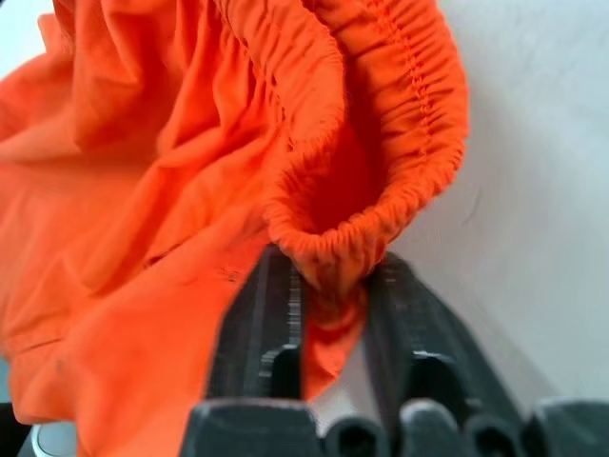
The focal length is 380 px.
From the camera, how far is the spot at pixel (228,73)?
1. 126 mm 2. 256 mm
1. 126 mm
From the camera, how far is the spot at pixel (373,93)?
1. 55 mm 2. 84 mm
2. 84 mm
From the camera, how far is the spot at pixel (129,104)?
1. 151 mm 2. 226 mm 3. 337 mm
1. 151 mm
From the camera, how far is the spot at pixel (434,305)?
1. 69 mm 2. 114 mm
1. 69 mm
From the camera, how far is the spot at pixel (387,92)?
1. 158 mm 2. 300 mm 3. 83 mm 4. 43 mm
3. 83 mm
From the camera, how far is the spot at pixel (51,235)?
1. 83 mm 2. 183 mm 3. 875 mm 4. 400 mm
2. 183 mm
Please report the distance between the lens and the spot at pixel (526,278).
1. 373 mm 2. 98 mm 3. 239 mm 4. 153 mm
2. 98 mm
The spot at pixel (129,104) is how far from the spot at pixel (526,278)?
1. 490 mm 2. 878 mm 3. 273 mm 4. 152 mm
4. 152 mm
